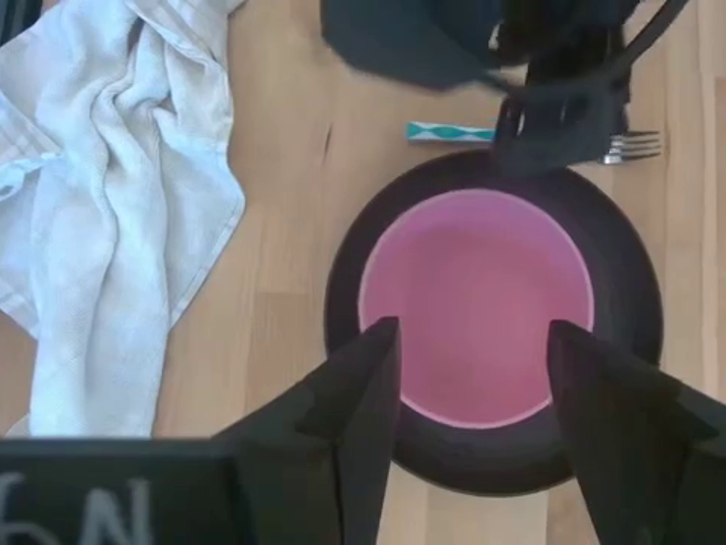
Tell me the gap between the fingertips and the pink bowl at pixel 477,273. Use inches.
10.5 in
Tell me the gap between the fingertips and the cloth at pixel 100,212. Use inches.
13.7 in
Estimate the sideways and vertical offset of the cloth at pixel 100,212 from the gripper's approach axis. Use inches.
left by 9.7 in, down by 1.0 in
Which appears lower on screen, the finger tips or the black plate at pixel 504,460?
the black plate at pixel 504,460
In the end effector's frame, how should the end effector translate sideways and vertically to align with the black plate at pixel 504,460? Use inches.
right by 1.7 in, down by 7.8 in
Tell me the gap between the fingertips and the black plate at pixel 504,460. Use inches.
11.0 in
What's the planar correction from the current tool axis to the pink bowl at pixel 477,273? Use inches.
right by 1.0 in, down by 3.0 in
